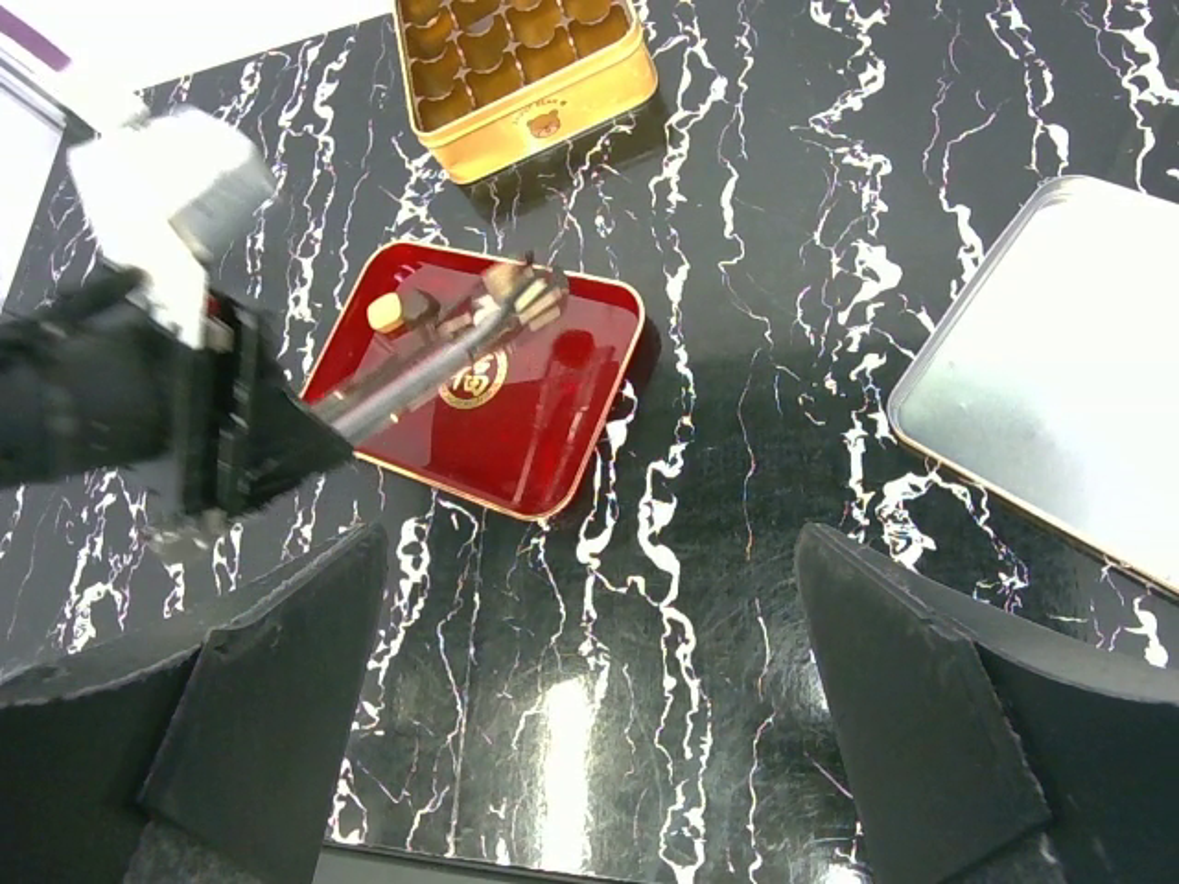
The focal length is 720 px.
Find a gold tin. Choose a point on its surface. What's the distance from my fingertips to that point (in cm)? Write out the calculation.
Where the fingertips would meet: at (588, 544), depth ≈ 14.9 cm
Gold tin: at (505, 78), depth ≈ 53.5 cm
Forward = object depth - fingertip depth = 53.5 - 14.9 = 38.6 cm
Right of the fingertips ≈ -6.6 cm
Down from the fingertips ≈ -29.7 cm
Distance = √(forward² + right² + down²) = √(38.6² + (-6.6)² + (-29.7)²) = 49.1 cm
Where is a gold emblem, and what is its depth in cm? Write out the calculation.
Position in the image: (472, 387)
Edge pixels: (446, 402), (506, 366)
Span in pixels = √((506 - 446)² + (402 - 366)²) = 70 px
Real span ≈ 5.0 cm
Depth = focal length · real span / span in pixels = 720 · 5.0 / 70 = 51.4 cm
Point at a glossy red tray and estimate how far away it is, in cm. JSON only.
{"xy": [505, 437], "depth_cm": 48.7}
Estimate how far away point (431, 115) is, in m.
0.548
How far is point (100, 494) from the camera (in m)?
0.607
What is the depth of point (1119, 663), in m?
0.077
